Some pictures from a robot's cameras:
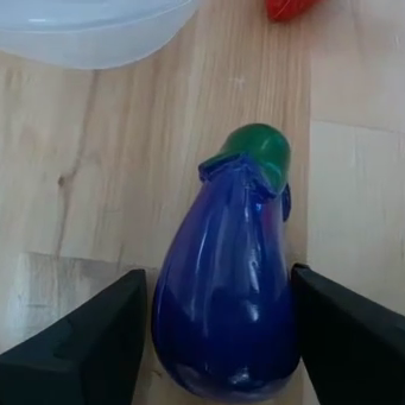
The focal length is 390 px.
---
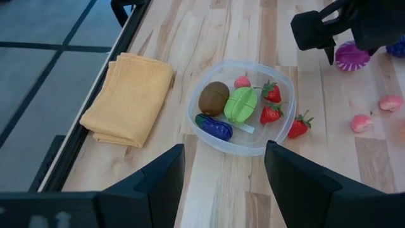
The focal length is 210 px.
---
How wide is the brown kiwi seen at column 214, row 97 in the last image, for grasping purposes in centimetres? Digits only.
4.7
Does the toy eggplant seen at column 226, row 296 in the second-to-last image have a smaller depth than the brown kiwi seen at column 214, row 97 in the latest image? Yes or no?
yes
